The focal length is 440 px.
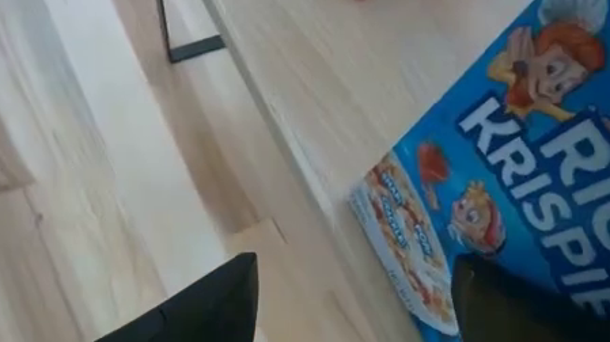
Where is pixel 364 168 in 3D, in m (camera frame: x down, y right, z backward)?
(-0.001, 0.024, -0.173)

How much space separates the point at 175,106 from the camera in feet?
1.081

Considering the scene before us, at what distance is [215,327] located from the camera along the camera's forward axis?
2.86 inches

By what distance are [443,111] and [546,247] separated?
0.036 metres

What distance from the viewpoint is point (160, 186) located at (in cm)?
30.6

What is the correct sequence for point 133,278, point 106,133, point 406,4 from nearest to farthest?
point 406,4
point 133,278
point 106,133

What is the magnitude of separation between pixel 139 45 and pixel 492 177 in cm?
31.4

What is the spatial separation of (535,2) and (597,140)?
0.024 meters

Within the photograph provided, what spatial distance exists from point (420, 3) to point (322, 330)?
208 mm

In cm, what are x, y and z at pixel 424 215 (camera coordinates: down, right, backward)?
(1.2, 3.3, -12.0)

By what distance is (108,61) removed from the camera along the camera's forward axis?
1.089ft

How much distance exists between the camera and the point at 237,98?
1.121ft

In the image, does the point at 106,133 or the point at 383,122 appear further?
the point at 106,133

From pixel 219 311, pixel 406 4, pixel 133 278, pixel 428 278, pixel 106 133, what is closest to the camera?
pixel 219 311

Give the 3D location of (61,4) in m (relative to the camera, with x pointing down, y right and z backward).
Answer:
(-0.124, -0.182, -0.341)

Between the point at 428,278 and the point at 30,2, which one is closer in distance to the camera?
the point at 428,278

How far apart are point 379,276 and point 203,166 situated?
0.191 m

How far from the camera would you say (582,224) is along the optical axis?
0.243 feet

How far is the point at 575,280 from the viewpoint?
0.260 ft

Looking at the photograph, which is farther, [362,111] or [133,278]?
[133,278]

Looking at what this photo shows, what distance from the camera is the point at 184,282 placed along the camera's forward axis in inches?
11.27

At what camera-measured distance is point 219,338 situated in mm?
74

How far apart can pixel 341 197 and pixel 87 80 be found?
242 millimetres
